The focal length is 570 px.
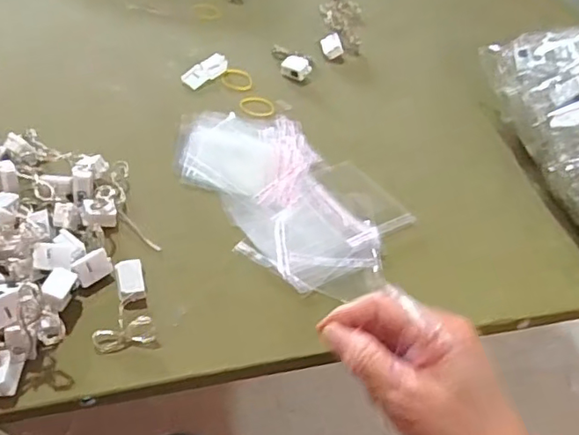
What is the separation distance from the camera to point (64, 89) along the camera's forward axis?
549mm

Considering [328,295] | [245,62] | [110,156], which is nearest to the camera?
[328,295]

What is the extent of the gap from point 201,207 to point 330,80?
0.254 m

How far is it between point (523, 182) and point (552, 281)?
0.116 meters

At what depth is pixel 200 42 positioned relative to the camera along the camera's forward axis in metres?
0.648

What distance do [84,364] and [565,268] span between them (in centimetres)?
39.7

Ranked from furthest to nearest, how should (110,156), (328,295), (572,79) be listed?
(572,79) → (110,156) → (328,295)

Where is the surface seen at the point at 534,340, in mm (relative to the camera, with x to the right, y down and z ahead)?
(446, 237, 1177)

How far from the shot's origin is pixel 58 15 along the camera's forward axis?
63.9 centimetres

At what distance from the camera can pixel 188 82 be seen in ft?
1.937

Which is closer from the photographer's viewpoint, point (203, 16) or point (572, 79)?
point (572, 79)

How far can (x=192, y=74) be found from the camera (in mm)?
597

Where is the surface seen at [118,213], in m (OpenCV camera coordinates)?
(-0.137, -0.004, 0.437)

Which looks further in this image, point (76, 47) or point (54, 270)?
point (76, 47)

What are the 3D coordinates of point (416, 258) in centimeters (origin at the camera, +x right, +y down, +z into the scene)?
(9.6, 3.4, 48.2)

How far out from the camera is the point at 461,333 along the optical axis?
30.6 cm

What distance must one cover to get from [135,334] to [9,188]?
0.549ft

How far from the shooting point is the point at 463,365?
0.970ft

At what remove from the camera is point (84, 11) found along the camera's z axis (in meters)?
0.652

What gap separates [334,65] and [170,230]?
1.046 ft

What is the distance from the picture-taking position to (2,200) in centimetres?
40.8

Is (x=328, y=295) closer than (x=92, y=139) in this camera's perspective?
Yes

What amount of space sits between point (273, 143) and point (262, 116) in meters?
0.046
